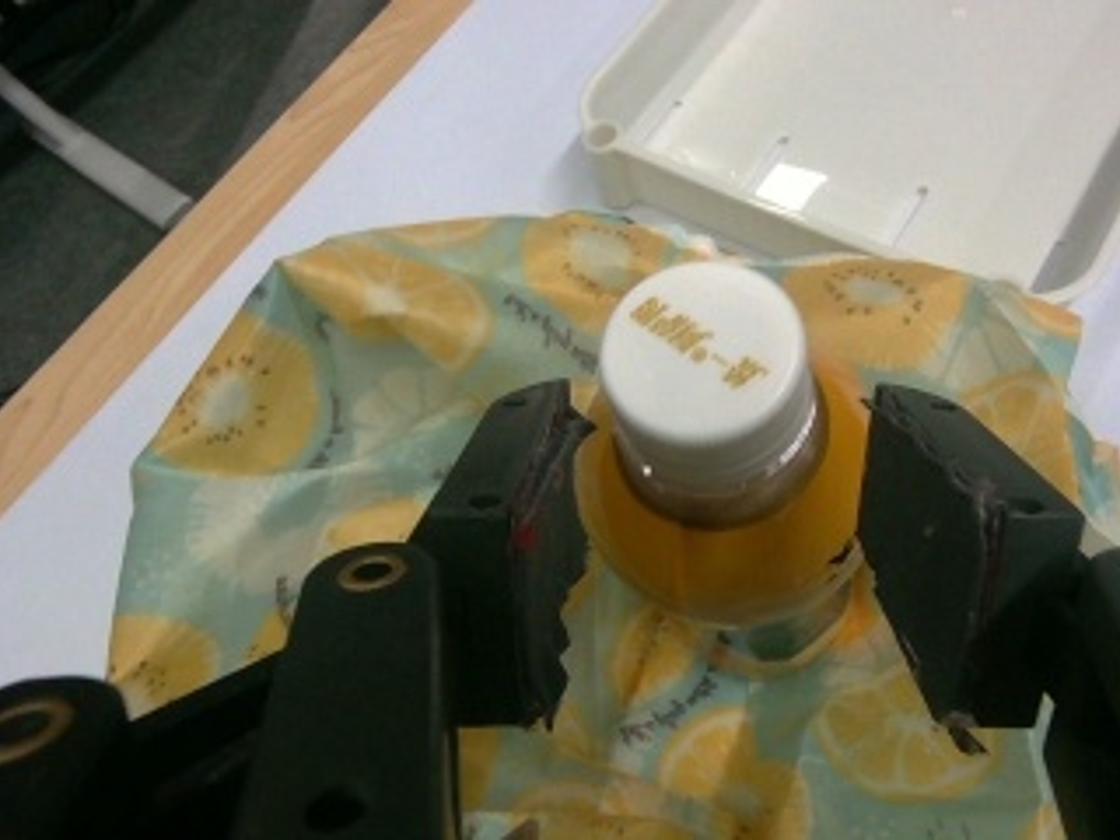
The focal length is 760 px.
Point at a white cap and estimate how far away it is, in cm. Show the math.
Position in the image: (705, 372)
Endpoints: (676, 266), (738, 482)
Apparent size = sqrt((738 - 676)**2 + (482 - 266)**2) = 225 px
True size ~ 3.3 cm
Distance = focal length * true size / apparent size = 760 * 3.3 / 225 = 11.1 cm
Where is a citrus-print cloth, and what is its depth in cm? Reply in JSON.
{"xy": [407, 323], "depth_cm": 20.0}
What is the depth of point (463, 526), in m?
0.07
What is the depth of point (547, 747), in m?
0.23
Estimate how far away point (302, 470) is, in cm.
20.1
